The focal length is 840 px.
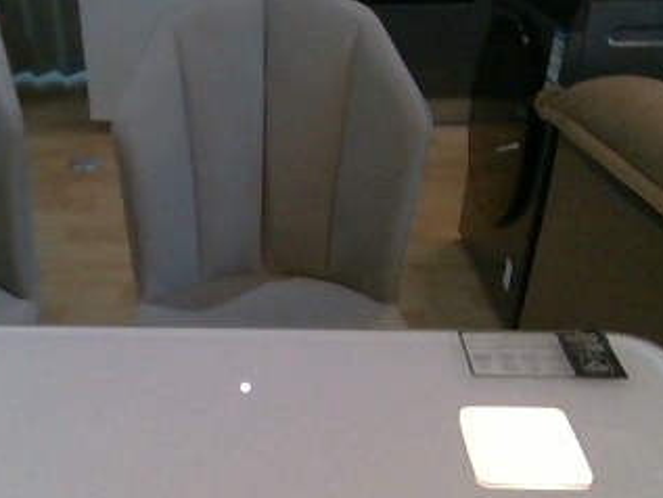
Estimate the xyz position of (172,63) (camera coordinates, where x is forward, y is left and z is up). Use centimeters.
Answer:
(119.0, 22.5, 25.8)

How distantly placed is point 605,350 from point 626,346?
0.094ft

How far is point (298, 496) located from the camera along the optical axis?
0.608 metres

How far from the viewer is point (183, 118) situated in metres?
1.223

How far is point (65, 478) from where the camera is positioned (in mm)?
605

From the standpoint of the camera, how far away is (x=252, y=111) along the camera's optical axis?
1245 mm

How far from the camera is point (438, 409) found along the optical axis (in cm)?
72.3

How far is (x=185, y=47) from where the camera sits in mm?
1197

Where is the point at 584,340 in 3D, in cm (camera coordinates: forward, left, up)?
(83.9, -24.0, -9.0)

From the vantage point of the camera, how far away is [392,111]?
1183 mm

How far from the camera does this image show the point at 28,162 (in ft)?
4.117

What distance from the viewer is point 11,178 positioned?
1227mm

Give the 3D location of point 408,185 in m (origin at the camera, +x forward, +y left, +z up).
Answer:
(1.205, -0.103, 0.085)
